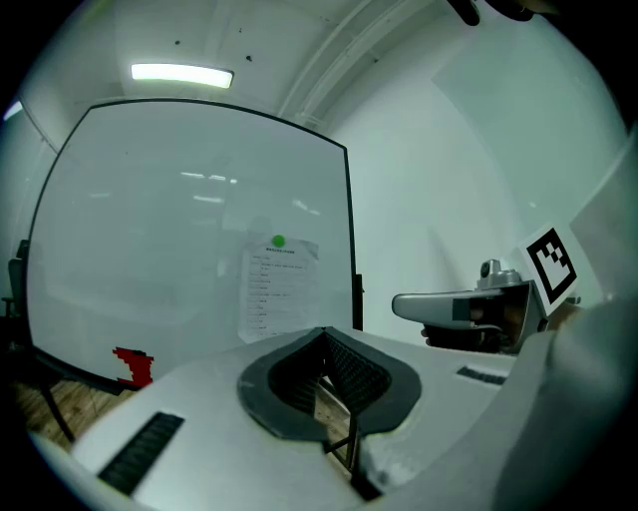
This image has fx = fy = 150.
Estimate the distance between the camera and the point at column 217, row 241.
0.324 metres
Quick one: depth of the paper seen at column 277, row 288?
0.381 metres
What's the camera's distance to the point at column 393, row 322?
0.785 metres
